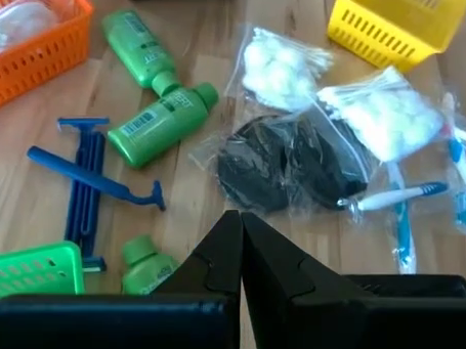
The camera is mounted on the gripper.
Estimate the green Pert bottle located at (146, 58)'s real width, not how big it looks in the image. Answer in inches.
approximately 1.4 inches

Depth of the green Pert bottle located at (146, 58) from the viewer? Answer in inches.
approximately 11.6 inches

